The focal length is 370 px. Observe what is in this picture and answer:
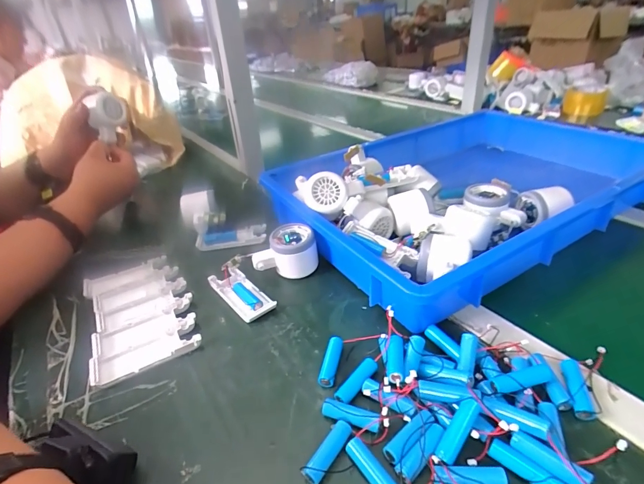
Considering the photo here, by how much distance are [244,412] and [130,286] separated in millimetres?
259

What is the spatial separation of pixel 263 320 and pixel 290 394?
0.342ft

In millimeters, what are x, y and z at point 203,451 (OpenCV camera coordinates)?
(-97, 173, 304)

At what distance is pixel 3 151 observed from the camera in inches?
37.03

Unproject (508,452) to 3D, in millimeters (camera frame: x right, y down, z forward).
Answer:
(137, 154, 271)

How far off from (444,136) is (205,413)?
0.663 m

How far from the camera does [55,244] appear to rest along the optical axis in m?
0.510

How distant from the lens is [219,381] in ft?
1.163

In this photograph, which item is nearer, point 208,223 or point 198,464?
point 198,464

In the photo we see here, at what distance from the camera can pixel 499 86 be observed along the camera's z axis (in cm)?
104.0

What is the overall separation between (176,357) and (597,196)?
1.695ft

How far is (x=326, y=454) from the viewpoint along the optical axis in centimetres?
28.2

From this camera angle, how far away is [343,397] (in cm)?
32.4

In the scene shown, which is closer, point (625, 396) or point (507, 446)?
point (507, 446)

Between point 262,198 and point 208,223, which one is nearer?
point 208,223

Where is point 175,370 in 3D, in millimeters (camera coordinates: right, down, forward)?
(-148, 130, 372)

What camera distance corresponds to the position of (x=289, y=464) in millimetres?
292

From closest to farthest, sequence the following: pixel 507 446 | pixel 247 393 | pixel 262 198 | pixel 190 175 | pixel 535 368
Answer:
pixel 507 446 < pixel 535 368 < pixel 247 393 < pixel 262 198 < pixel 190 175

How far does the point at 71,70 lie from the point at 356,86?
3.080 feet

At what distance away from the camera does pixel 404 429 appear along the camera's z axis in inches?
11.51

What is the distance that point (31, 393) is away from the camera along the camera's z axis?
0.361 meters

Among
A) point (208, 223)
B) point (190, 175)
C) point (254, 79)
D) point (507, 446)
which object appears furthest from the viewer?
point (254, 79)

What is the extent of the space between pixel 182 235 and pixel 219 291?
1.652 feet
